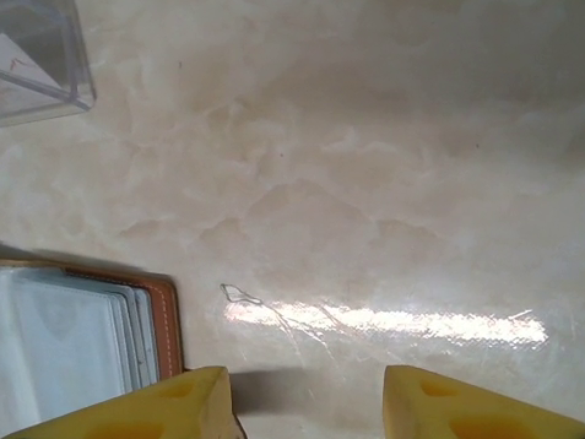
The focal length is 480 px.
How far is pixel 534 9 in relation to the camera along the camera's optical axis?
125mm

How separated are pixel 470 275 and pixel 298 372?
7.7 cm

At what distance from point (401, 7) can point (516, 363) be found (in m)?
0.116

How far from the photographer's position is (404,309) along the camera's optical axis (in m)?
0.164

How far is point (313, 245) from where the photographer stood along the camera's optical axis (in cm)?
17.0

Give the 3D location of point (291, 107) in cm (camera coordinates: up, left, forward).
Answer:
(3.7, 0.0, 15.9)

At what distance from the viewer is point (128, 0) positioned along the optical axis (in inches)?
6.76

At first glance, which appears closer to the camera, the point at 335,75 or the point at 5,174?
the point at 335,75

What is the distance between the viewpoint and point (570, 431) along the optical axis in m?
0.065

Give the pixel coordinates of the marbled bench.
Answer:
(401, 152)

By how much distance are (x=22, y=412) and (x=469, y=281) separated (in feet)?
0.744

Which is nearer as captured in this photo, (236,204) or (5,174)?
(236,204)

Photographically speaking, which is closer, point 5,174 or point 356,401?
point 356,401

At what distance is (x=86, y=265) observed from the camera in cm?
21.7

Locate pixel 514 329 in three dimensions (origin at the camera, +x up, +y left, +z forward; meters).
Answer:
(-0.035, -0.070, 0.151)

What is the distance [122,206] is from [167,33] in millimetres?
72

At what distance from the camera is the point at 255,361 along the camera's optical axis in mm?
195

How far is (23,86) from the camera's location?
0.187 metres
